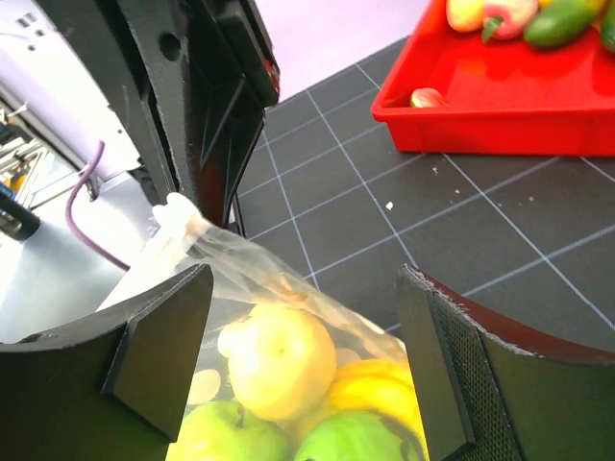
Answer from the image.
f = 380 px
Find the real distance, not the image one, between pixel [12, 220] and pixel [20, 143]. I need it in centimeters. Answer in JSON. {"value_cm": 60.6}
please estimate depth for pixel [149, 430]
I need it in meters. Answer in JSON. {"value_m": 0.095}
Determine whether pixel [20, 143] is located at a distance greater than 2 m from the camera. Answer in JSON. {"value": false}
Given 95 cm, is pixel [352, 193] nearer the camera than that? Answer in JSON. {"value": true}
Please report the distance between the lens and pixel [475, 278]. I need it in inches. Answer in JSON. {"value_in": 14.5}
